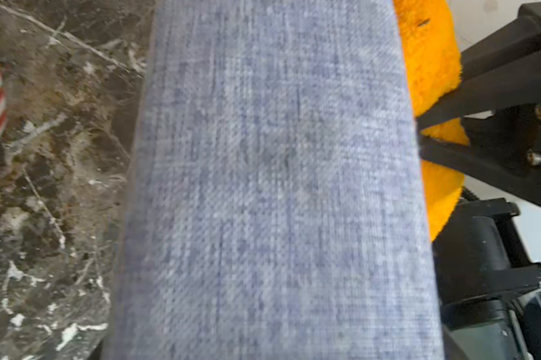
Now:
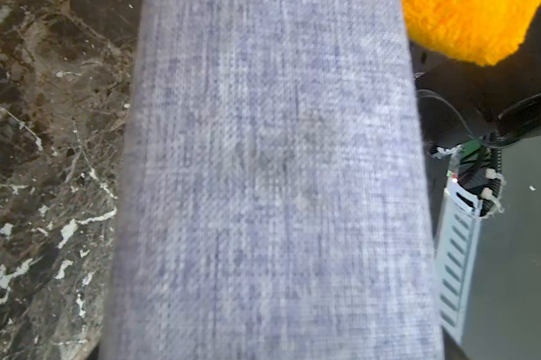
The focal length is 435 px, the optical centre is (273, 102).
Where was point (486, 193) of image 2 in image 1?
out of view
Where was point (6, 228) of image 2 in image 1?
[18, 318]
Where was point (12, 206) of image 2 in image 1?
[27, 297]
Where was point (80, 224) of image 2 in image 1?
[79, 329]
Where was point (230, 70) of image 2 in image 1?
moved
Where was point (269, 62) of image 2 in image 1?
moved
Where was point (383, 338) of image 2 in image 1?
moved
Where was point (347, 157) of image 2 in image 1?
moved
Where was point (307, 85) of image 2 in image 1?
moved
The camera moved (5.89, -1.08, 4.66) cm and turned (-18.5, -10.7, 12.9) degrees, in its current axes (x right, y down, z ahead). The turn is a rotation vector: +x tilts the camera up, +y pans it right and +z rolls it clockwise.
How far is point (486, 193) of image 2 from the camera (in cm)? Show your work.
In image 1: out of view, so can't triangulate
Depth by eye ≈ 39.1 cm
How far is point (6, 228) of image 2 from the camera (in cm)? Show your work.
In image 1: (18, 318)
Lens distortion: small, but non-square pixels can throw off triangulation
Depth by eye ≈ 19.7 cm
